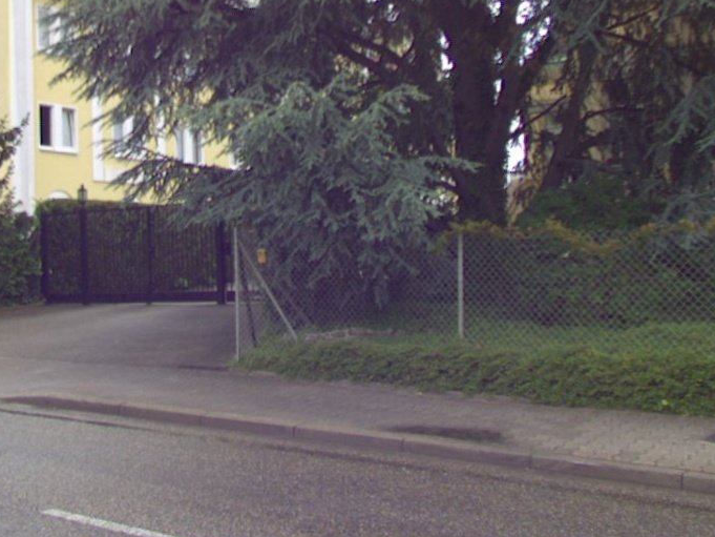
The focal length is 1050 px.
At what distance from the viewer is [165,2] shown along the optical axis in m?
11.7

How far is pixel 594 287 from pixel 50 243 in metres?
12.3

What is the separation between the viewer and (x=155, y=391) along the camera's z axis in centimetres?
1107

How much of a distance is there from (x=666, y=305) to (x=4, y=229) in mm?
12755

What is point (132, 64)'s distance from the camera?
1265 centimetres

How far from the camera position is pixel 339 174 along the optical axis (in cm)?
1134

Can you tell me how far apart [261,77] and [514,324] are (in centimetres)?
410

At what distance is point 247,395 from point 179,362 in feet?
8.22

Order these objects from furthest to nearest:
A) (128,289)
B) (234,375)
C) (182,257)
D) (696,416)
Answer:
(182,257) > (128,289) > (234,375) > (696,416)

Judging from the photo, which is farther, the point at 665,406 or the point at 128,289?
the point at 128,289

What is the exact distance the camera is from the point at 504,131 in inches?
613

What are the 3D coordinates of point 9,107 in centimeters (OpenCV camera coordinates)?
(-1092, -490, 3159)

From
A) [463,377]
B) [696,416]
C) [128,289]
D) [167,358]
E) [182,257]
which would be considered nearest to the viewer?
[696,416]

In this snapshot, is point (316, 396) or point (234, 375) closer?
point (316, 396)

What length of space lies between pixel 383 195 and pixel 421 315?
313cm

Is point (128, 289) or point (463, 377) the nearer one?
point (463, 377)

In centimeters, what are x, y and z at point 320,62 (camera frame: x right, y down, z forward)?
(-44, -235, 1242)

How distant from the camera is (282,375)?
11.5 m

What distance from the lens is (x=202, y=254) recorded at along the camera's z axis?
25602 millimetres

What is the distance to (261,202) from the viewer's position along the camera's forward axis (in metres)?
13.6

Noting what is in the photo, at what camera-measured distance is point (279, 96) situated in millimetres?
12139

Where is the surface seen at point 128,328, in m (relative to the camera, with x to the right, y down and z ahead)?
(-3.64, 0.95, 16.43)

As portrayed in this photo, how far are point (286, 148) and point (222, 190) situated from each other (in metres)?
3.94
